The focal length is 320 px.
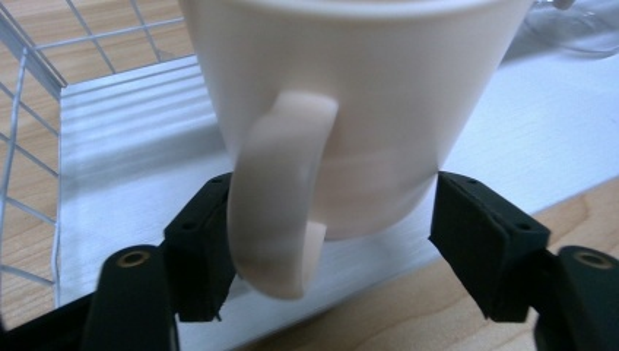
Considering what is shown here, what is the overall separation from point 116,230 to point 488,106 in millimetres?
180

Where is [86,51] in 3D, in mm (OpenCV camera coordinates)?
(-144, -80, 203)

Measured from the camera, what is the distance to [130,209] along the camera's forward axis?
12.9cm

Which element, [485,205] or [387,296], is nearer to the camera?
[485,205]

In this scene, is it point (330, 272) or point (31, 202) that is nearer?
point (330, 272)

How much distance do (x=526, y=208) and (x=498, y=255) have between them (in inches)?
3.18

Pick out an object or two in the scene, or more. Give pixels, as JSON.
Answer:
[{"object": "clear glass", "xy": [577, 29]}, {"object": "cream mug", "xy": [351, 95]}]

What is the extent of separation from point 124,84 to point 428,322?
0.185 m

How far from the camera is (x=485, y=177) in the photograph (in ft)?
0.452

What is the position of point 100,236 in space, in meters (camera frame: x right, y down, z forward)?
(-0.082, 0.024, 0.124)

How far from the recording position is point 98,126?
15.2cm

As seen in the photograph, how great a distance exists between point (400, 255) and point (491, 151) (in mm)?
69

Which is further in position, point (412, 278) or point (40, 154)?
point (40, 154)

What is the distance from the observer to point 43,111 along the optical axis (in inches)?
6.94

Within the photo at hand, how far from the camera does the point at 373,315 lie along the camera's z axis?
0.123 meters

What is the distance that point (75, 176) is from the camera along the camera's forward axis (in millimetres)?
138

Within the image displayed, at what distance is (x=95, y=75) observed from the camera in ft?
0.629

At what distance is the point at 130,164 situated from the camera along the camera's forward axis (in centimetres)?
14.1
